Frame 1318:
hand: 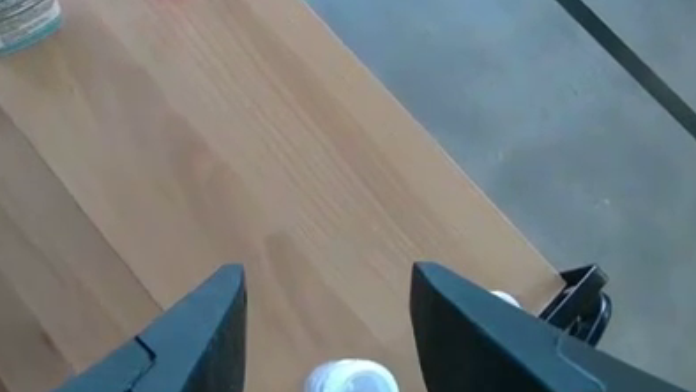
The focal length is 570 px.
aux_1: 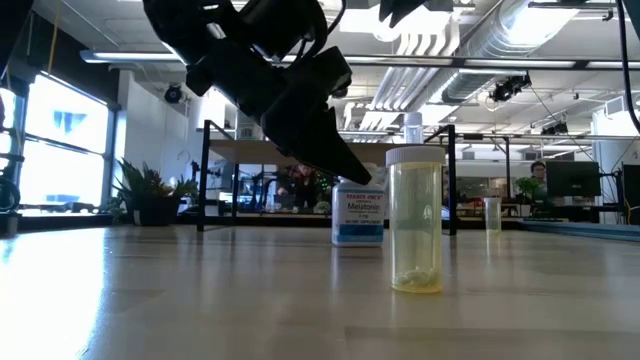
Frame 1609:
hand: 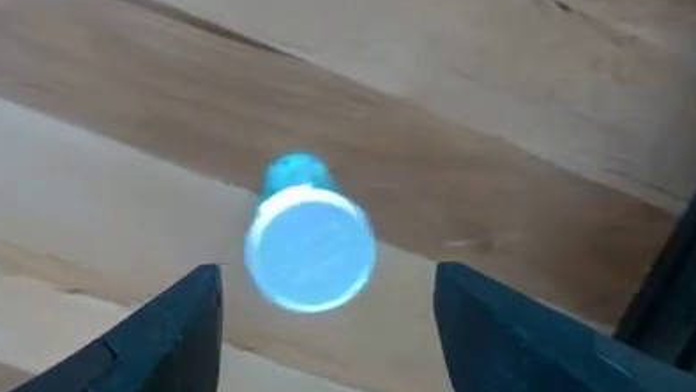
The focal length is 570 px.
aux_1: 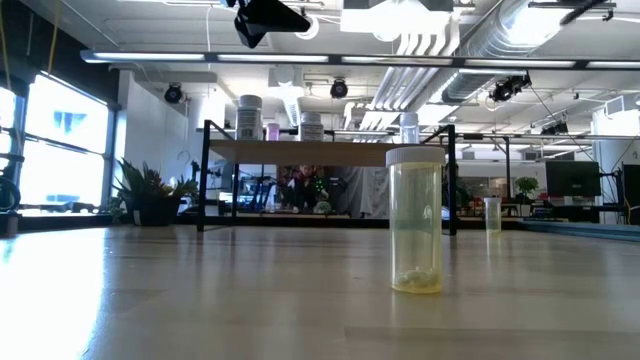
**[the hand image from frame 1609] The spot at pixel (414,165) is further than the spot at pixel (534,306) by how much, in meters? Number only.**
0.10

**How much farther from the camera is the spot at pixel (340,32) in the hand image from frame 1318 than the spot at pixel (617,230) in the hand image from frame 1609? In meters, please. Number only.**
1.38

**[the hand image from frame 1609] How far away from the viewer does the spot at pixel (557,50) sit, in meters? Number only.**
0.18

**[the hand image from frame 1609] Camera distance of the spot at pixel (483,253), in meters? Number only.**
0.20

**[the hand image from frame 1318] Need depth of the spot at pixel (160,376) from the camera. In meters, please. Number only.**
0.06

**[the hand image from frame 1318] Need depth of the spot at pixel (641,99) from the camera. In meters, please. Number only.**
1.79

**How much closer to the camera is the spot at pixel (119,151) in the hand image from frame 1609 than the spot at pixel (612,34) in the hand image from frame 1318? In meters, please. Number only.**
1.67

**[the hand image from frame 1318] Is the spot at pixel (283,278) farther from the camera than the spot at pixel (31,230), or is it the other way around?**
spot at pixel (31,230)

